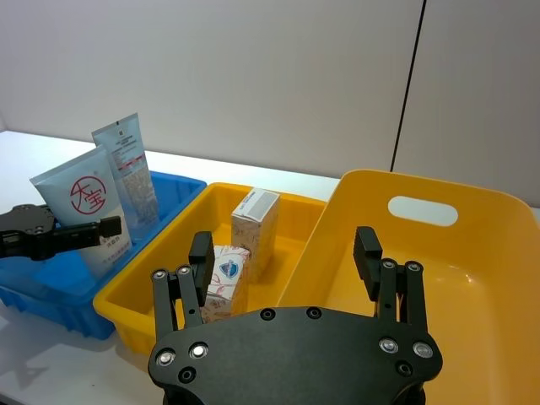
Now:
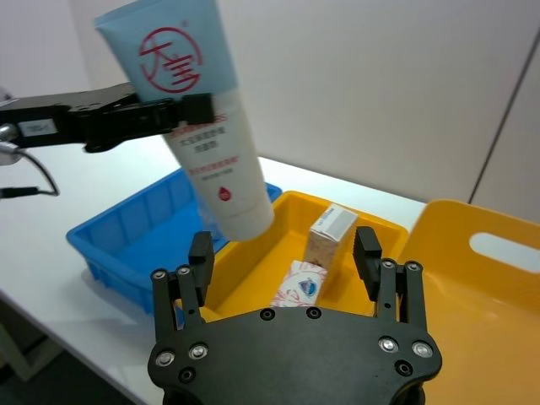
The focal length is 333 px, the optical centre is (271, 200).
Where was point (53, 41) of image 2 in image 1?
out of view
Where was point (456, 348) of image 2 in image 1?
hidden
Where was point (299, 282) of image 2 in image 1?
[220, 265]
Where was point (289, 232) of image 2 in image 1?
[221, 223]
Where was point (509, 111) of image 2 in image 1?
[407, 83]
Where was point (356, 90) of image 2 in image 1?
[269, 77]
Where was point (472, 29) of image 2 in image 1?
[365, 9]
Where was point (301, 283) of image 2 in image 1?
[222, 266]
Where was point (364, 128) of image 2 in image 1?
[283, 114]
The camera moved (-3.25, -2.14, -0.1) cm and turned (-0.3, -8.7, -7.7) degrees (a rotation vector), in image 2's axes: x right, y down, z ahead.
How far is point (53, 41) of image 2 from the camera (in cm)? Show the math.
Same point in image 1: out of view, so can't triangulate
Depth: about 84.2 cm
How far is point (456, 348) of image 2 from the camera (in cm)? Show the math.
Same point in image 1: hidden, so can't triangulate
Depth: about 36.8 cm
